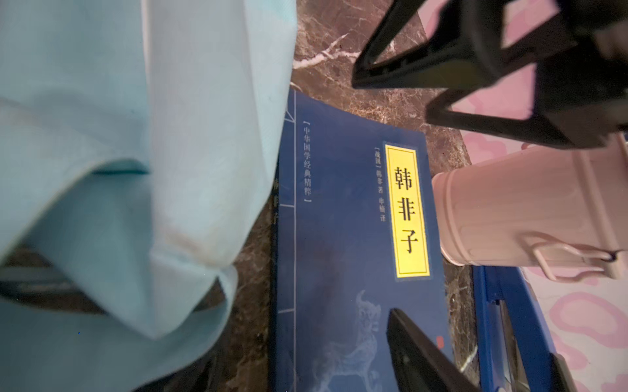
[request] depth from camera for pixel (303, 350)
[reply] 4.2 in
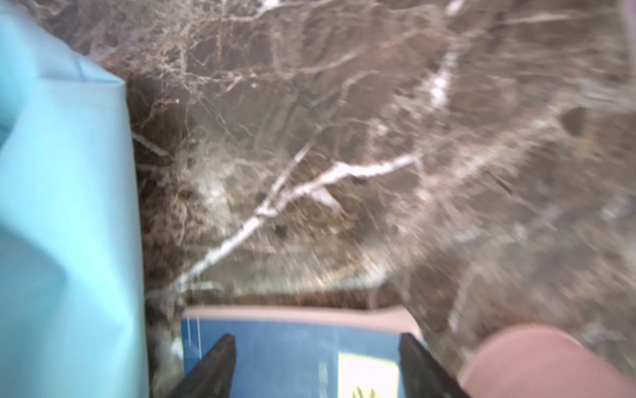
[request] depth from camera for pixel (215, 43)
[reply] 4.4 in
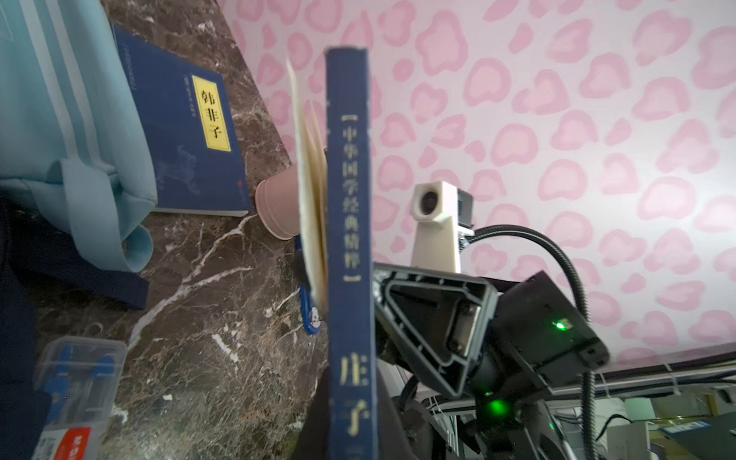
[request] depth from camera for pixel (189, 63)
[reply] 13.0 in
